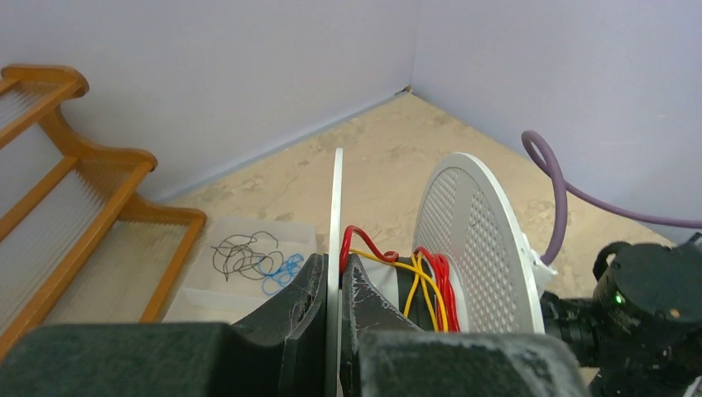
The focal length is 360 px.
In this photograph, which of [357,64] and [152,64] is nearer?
[152,64]

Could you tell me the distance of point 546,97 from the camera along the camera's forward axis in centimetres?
73.8

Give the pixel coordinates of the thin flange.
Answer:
(336, 207)

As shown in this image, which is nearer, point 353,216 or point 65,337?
point 65,337

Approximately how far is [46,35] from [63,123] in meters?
0.120

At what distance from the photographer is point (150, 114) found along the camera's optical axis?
62.7cm

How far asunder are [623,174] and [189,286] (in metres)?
0.810

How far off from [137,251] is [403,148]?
22.85 inches

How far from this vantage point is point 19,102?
46.5 centimetres

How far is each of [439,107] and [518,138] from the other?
0.249 m

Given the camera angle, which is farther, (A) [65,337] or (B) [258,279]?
(B) [258,279]

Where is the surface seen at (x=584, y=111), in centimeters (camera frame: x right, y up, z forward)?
(44.9, 17.8, 69.1)

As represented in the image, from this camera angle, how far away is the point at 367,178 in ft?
2.501

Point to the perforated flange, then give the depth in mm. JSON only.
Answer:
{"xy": [476, 241], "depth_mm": 161}

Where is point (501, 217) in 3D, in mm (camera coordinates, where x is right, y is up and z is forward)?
(56, -6, 137)

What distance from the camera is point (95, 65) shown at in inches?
21.10

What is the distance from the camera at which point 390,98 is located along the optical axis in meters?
1.005

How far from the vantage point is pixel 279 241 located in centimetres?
63.4

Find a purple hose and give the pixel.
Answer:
(555, 187)

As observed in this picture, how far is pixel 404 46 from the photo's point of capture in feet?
3.058
